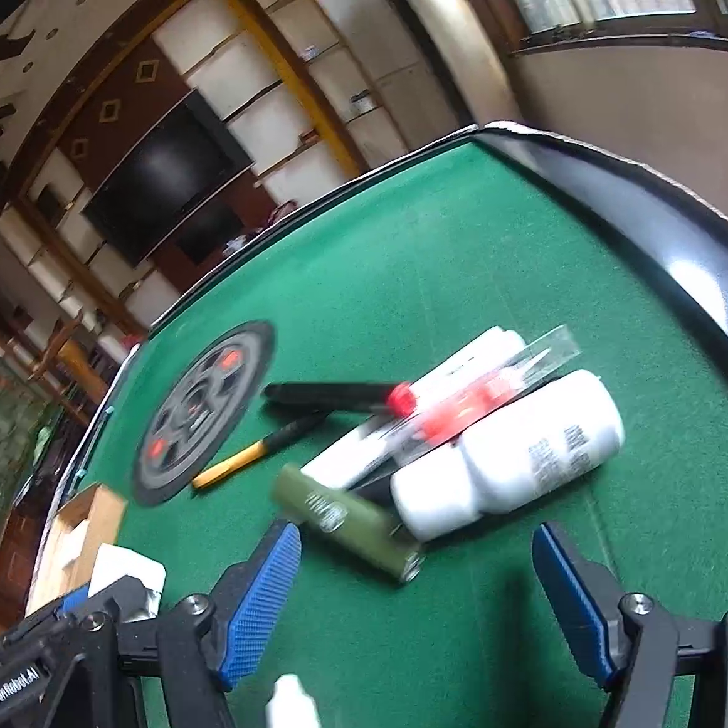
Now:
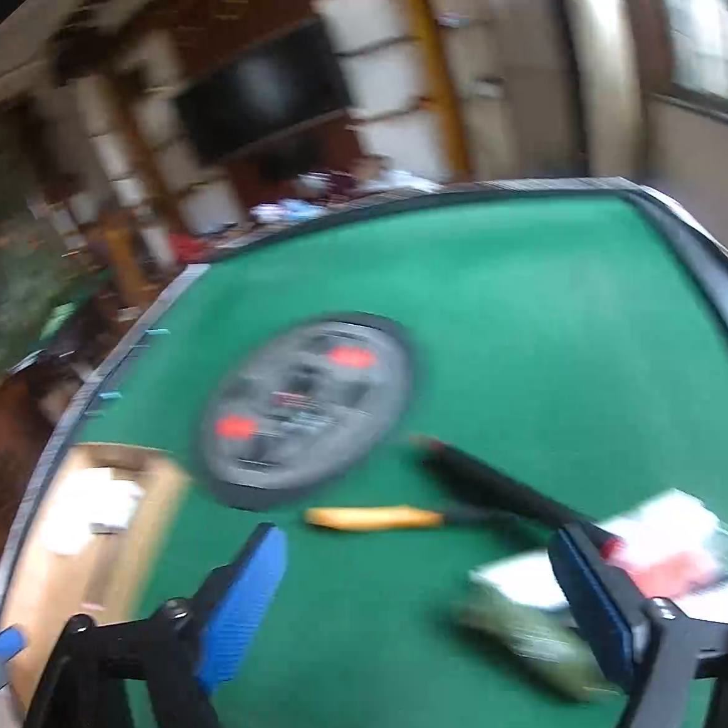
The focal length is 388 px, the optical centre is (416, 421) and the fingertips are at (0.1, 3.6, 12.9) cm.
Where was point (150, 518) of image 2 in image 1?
[103, 541]
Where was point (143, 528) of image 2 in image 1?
[93, 548]
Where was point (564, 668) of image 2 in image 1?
[356, 531]
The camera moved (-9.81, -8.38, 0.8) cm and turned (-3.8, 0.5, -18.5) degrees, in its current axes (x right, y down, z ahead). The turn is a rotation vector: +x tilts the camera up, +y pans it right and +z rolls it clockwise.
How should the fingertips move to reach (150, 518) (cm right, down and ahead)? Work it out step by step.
In image 1: (103, 541)
Lens distortion: too large to triangulate
Depth: about 26.0 cm
Right of the camera: about -22.2 cm
Down from the camera: about 8.1 cm
Offset = (right, down, depth) - fingertips = (-22.2, 8.1, 26.0) - (0.1, 3.6, 12.9) = (-22.3, 4.5, 13.1) cm
Would closing now pinch that exact spot? no
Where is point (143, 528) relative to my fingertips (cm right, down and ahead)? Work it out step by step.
In image 1: (93, 548)
Lens distortion: too large to triangulate
Depth: about 25.1 cm
Right of the camera: about -22.4 cm
Down from the camera: about 8.8 cm
Offset = (right, down, depth) - fingertips = (-22.4, 8.8, 25.1) - (0.1, 3.6, 12.9) = (-22.5, 5.2, 12.2) cm
Would closing now pinch that exact spot? no
